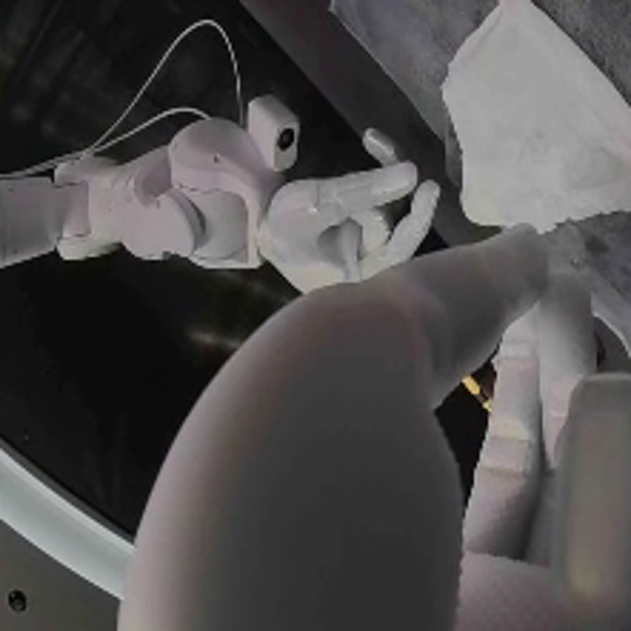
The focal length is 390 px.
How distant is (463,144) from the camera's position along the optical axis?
24.1 cm

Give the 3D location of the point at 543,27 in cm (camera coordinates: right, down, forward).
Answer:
(7.4, -8.7, 11.0)

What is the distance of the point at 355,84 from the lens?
0.419 meters

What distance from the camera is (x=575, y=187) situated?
6.30 inches

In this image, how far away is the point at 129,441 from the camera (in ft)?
4.665

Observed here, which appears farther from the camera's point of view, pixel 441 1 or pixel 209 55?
pixel 209 55

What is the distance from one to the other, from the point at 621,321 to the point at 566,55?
0.544ft

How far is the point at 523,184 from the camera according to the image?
0.208m

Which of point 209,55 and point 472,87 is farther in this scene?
point 209,55

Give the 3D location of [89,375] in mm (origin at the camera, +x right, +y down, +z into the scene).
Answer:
(-867, 154, 1390)

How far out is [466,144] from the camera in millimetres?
239

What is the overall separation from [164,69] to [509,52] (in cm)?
123.1

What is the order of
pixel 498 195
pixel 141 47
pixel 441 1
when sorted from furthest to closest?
pixel 141 47, pixel 498 195, pixel 441 1

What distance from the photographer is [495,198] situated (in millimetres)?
246

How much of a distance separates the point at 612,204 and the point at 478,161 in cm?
11.2

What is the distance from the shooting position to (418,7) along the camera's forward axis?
0.181m

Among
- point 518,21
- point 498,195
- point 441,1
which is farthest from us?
point 498,195

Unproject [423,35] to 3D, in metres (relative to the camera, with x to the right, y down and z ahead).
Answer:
(0.053, -0.131, 0.199)

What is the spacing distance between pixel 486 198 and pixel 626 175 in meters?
0.135

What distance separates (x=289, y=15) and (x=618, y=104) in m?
0.409

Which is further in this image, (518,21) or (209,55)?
(209,55)

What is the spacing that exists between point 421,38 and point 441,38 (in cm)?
2.2

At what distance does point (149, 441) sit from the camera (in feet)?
4.615
